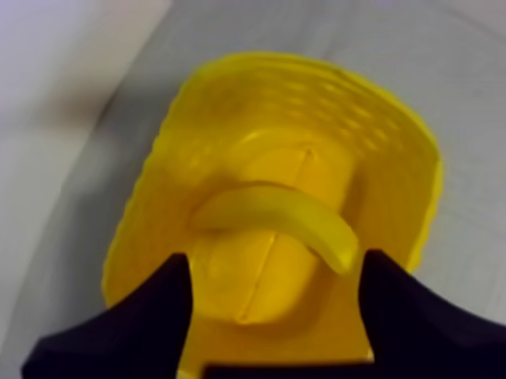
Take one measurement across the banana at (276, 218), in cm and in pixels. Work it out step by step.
True size ≈ 12.4 cm
Edges: (213, 198), (359, 245)
Apparent size = √((359 − 213)² + (245 − 198)²) = 153 px
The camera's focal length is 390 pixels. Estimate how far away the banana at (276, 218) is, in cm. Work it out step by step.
Distance from the camera = focal length × true size / apparent size = 390 × 12.4 / 153 = 31.6 cm
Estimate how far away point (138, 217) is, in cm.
25.4
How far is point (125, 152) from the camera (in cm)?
37.3
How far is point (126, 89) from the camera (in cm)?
38.5
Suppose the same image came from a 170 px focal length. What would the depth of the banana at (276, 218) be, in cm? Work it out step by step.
Distance from the camera = focal length × true size / apparent size = 170 × 12.4 / 153 = 13.8 cm
